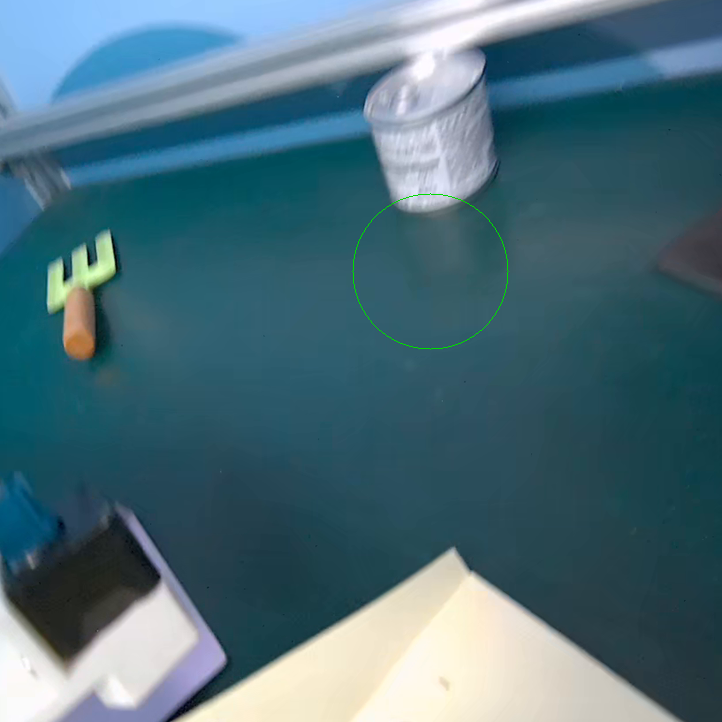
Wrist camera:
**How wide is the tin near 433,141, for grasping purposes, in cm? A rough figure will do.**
8 cm

